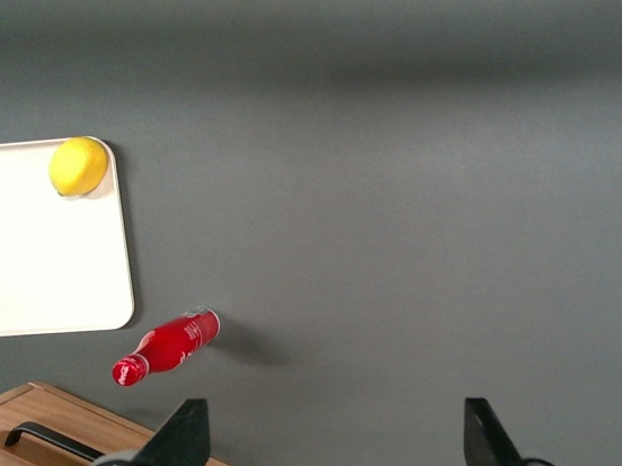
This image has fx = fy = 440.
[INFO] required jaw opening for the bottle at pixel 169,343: 0.049 meters
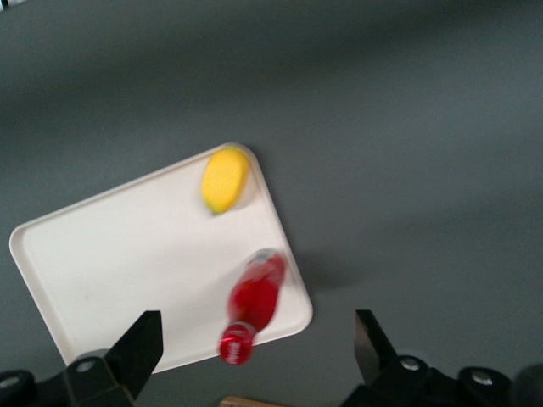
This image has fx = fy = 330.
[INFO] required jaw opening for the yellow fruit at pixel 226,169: 0.048 meters
